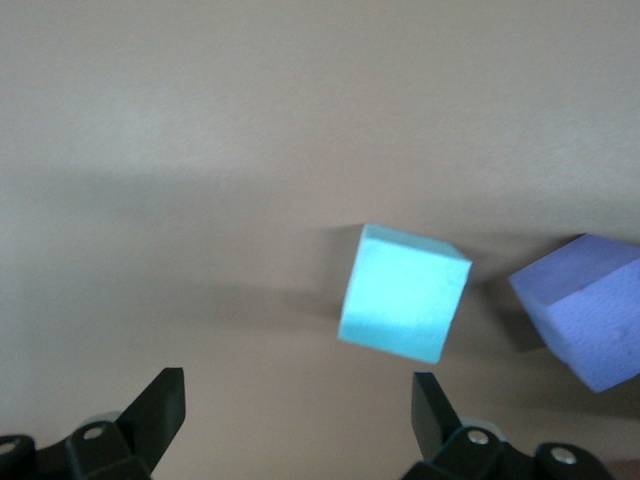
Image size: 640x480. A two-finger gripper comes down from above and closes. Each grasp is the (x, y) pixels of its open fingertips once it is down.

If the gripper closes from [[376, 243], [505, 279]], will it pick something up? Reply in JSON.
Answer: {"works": false, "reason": "finger_hits_object"}

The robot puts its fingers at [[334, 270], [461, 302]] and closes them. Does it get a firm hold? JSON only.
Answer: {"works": true}

